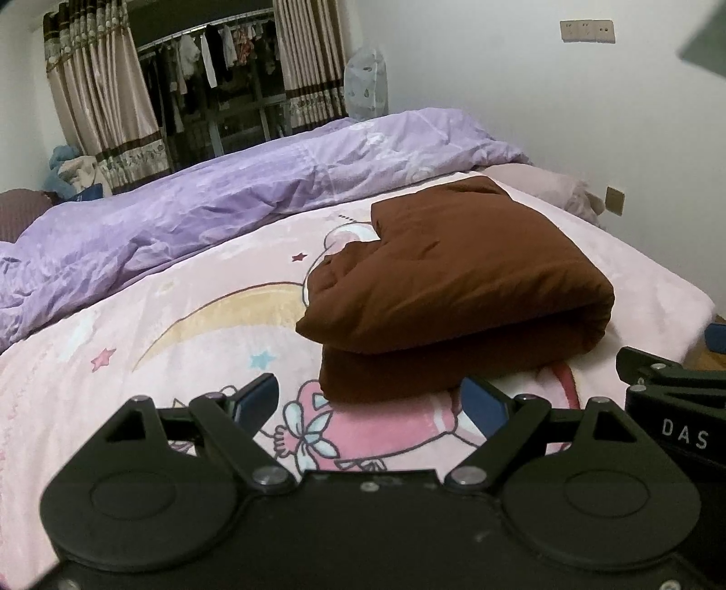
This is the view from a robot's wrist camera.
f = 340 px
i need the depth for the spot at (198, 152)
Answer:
291.9cm
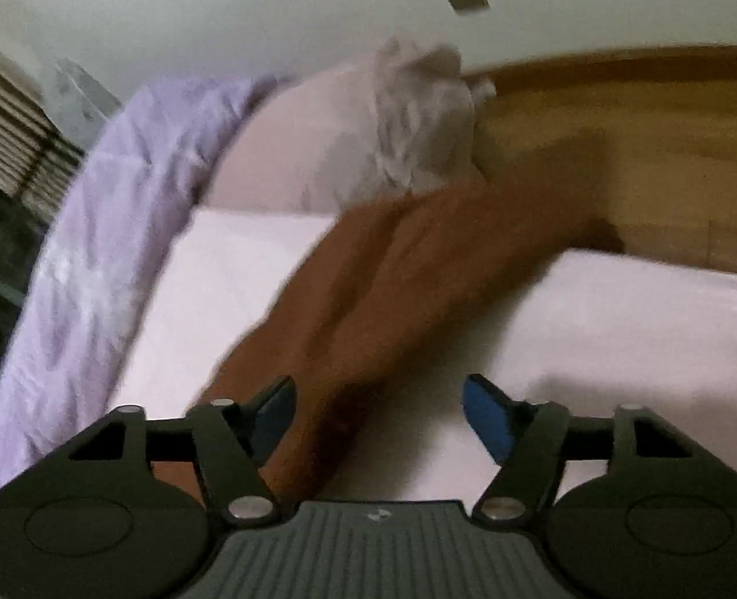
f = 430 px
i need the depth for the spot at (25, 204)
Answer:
182.1cm
